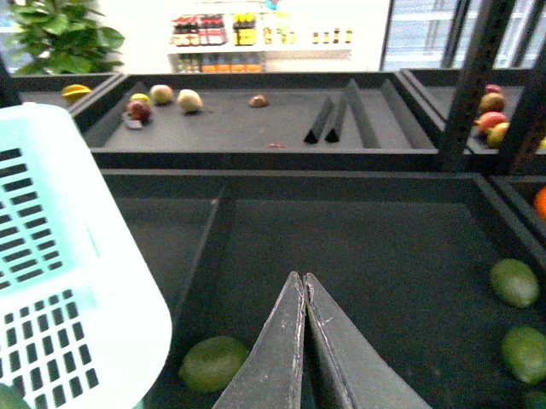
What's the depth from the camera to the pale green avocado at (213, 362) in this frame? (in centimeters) 44.1 cm.
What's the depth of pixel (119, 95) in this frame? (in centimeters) 139.8 cm.
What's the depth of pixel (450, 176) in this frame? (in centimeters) 78.0 cm.
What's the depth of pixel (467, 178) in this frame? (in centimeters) 77.3 cm.
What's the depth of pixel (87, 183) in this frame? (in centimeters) 23.6 cm.
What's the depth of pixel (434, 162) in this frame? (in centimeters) 83.7 cm.
